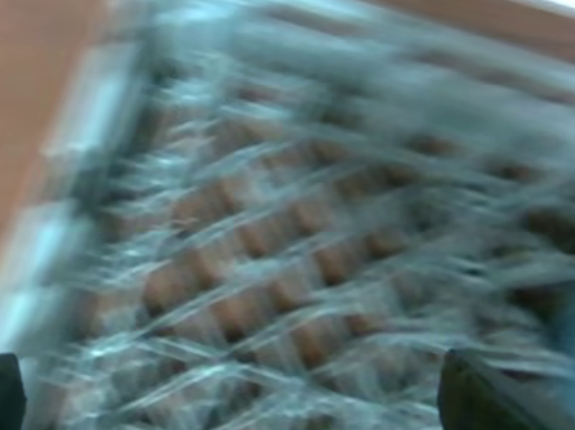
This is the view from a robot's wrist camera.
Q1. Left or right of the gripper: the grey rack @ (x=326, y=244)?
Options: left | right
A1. right

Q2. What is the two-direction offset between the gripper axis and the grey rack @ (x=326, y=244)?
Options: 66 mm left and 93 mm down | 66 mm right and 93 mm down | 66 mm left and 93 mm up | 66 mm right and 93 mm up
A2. 66 mm right and 93 mm down

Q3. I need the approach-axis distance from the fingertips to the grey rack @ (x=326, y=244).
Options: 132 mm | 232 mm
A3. 232 mm

